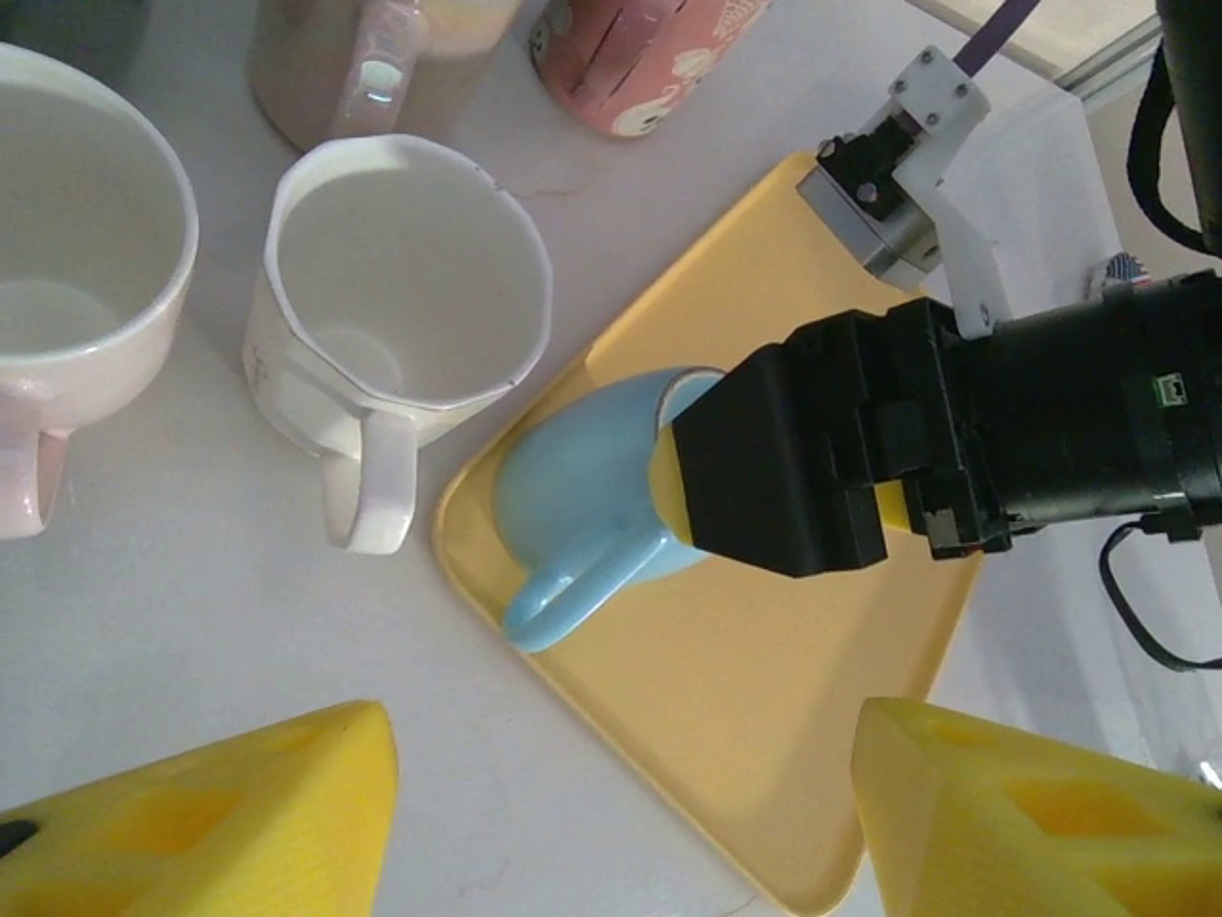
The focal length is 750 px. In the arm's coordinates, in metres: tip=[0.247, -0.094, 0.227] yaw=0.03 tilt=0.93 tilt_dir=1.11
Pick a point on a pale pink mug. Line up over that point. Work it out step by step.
Pale pink mug: at (77, 230)
Spot straight below the gripper: (309, 726)
Gap right in the picture ≈ -0.095 m
Gap up in the picture ≈ 0.147 m
Picture right, in the arm's axes = (cos(yaw), sin(yaw)) = (cos(0.03), sin(0.03)) = (1.000, 0.030)
Picture up, in the arm's axes = (-sin(yaw), cos(yaw)) = (-0.030, 1.000)
Move = gap right × picture right + gap up × picture up = -0.095 × (1.000, 0.030) + 0.147 × (-0.030, 1.000) = (-0.099, 0.144) m
Goal = tip + move = (0.247, -0.094) + (-0.099, 0.144) = (0.148, 0.050) m
Length of the move = √((-0.099)² + 0.144²) = 0.175 m
Already lined up (within 0.02 m)? 0.175 ≥ 0.02, so no
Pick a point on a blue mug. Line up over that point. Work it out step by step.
Blue mug: at (573, 507)
Spot straight below the gripper: (309, 726)
Gap right in the picture ≈ 0.074 m
Gap up in the picture ≈ 0.077 m
Picture right, in the arm's axes = (cos(yaw), sin(yaw)) = (cos(0.03), sin(0.03)) = (1.000, 0.030)
Picture up, in the arm's axes = (-sin(yaw), cos(yaw)) = (-0.030, 1.000)
Move = gap right × picture right + gap up × picture up = 0.074 × (1.000, 0.030) + 0.077 × (-0.030, 1.000) = (0.072, 0.079) m
Goal = tip + move = (0.247, -0.094) + (0.072, 0.079) = (0.319, -0.015) m
Length of the move = √(0.072² + 0.079²) = 0.107 m
Already lined up (within 0.02 m)? 0.107 ≥ 0.02, so no
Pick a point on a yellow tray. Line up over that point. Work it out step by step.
Yellow tray: at (764, 726)
Spot straight below the gripper: (309, 726)
Gap right in the picture ≈ 0.212 m
Gap up in the picture ≈ -0.002 m
Picture right, in the arm's axes = (cos(yaw), sin(yaw)) = (cos(0.03), sin(0.03)) = (1.000, 0.030)
Picture up, in the arm's axes = (-sin(yaw), cos(yaw)) = (-0.030, 1.000)
Move = gap right × picture right + gap up × picture up = 0.212 × (1.000, 0.030) + (-0.002) × (-0.030, 1.000) = (0.212, 0.004) m
Goal = tip + move = (0.247, -0.094) + (0.212, 0.004) = (0.459, -0.090) m
Length of the move = √(0.212² + 0.004²) = 0.212 m
Already lined up (within 0.02 m)? 0.212 ≥ 0.02, so no
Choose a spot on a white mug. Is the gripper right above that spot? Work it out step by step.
White mug: at (403, 287)
Spot straight below the gripper: (309, 726)
Gap right in the picture ≈ 0.006 m
Gap up in the picture ≈ 0.151 m
Picture right, in the arm's axes = (cos(yaw), sin(yaw)) = (cos(0.03), sin(0.03)) = (1.000, 0.030)
Picture up, in the arm's axes = (-sin(yaw), cos(yaw)) = (-0.030, 1.000)
Move = gap right × picture right + gap up × picture up = 0.006 × (1.000, 0.030) + 0.151 × (-0.030, 1.000) = (0.001, 0.151) m
Goal = tip + move = (0.247, -0.094) + (0.001, 0.151) = (0.248, 0.057) m
Length of the move = √(0.001² + 0.151²) = 0.151 m
Lined up (within 0.02 m)? 0.151 ≥ 0.02, so no
